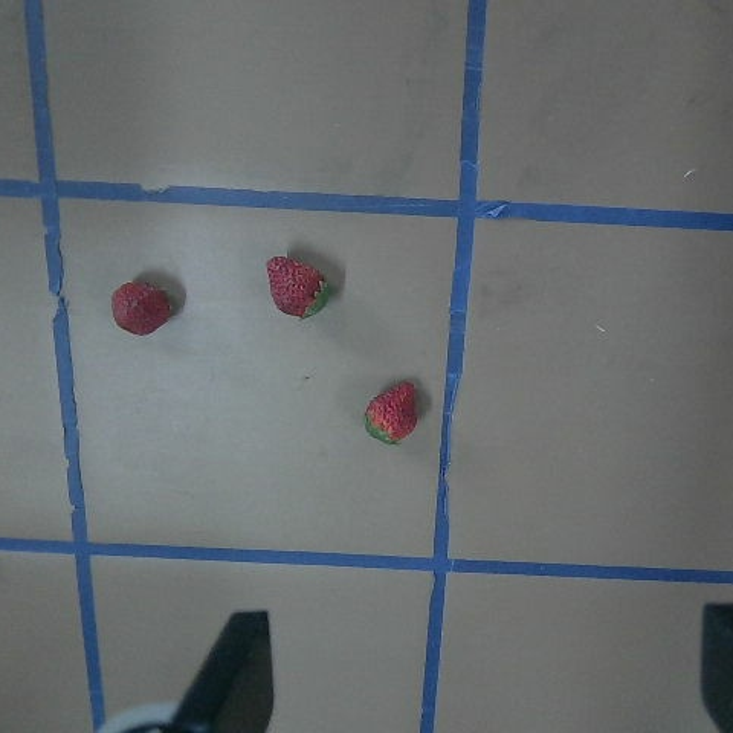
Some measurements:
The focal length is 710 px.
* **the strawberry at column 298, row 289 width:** 33 millimetres
